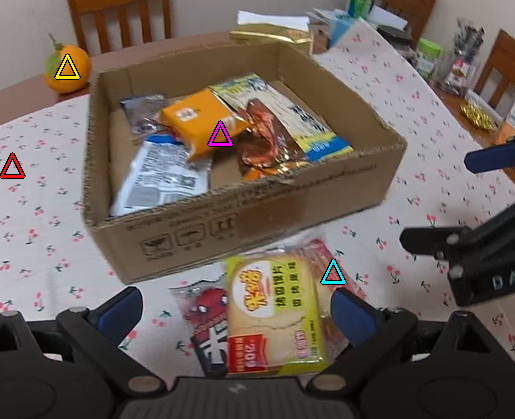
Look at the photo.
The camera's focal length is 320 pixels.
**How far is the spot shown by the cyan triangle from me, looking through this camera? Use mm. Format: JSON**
{"value_mm": 215}

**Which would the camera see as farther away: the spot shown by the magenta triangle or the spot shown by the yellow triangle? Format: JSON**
{"value": "spot shown by the yellow triangle"}

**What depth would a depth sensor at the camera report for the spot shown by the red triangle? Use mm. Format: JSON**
{"value_mm": 304}

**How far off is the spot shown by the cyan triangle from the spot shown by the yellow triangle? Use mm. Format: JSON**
{"value_mm": 454}

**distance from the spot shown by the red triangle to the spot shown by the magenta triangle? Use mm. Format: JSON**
{"value_mm": 277}

